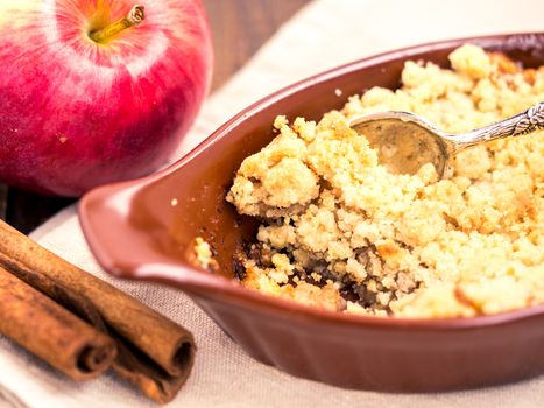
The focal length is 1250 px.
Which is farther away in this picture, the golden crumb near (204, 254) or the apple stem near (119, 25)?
The apple stem
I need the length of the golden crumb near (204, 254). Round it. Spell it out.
One centimetre
